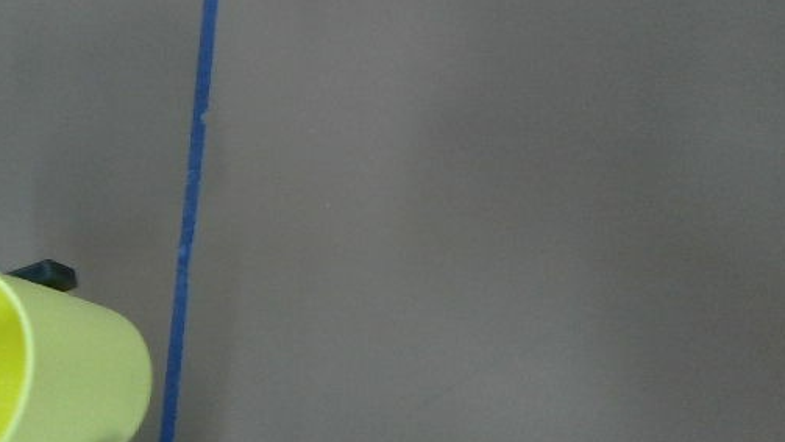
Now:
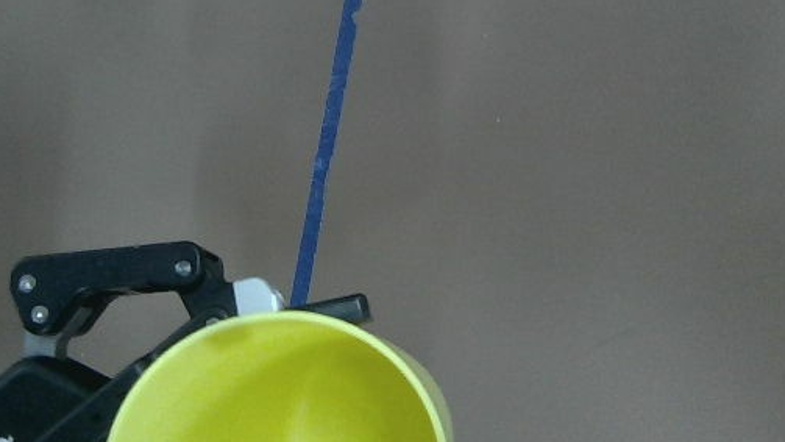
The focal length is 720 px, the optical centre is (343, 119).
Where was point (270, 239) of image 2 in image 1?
[144, 321]
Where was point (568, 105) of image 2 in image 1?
[383, 188]
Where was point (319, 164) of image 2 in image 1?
[182, 251]
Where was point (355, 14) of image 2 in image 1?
[203, 115]
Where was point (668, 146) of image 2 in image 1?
[465, 220]
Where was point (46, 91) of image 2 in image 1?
out of view
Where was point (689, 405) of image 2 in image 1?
out of view
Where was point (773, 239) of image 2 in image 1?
[555, 297]
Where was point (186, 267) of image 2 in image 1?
moved
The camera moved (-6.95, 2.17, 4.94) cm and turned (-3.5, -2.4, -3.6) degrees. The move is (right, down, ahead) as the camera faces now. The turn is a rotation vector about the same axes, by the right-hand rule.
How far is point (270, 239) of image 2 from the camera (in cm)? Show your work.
Same point in image 1: (144, 321)
Lens distortion: small
With the camera's turn undone = (144, 321) rotated by (3.5, 2.4, 3.6) degrees = (168, 261)
Parallax in x = 168 - 270 = -102 px
Pixels from centre = 168 - 343 = -175 px
Depth = (focal length × move right - pixels from centre × move ahead) / parallax = (720 × (-6.95) - (-175) × 4.94) / (-102) = (-5004 - (-864.5)) / (-102) = -4139.5 / (-102) = 40.6 cm
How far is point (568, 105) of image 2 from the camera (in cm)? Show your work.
Same point in image 1: (383, 188)
Lens distortion: small
With the camera's turn undone = (383, 188) rotated by (3.5, 2.4, 3.6) degrees = (410, 147)
Parallax in x = 410 - 568 = -158 px
Pixels from centre = 410 - 343 = 67 px
Depth = (focal length × move right - pixels from centre × move ahead) / parallax = (720 × (-6.95) - 67 × 4.94) / (-158) = (-5004 - 330.98) / (-158) = -5334.98 / (-158) = 33.8 cm
